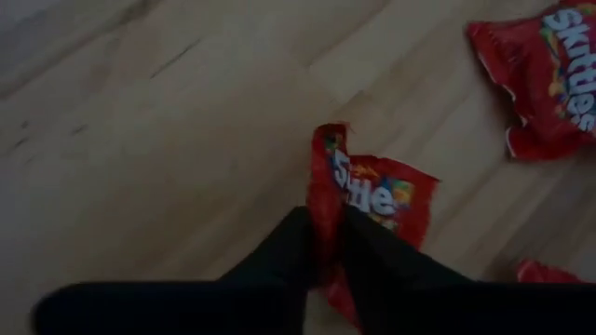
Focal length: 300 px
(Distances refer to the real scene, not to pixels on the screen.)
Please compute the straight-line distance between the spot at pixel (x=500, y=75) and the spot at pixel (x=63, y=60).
Approximately 18.9 cm

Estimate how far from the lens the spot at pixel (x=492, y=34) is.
Approximately 14.2 cm

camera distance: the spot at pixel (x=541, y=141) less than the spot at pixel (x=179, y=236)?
No

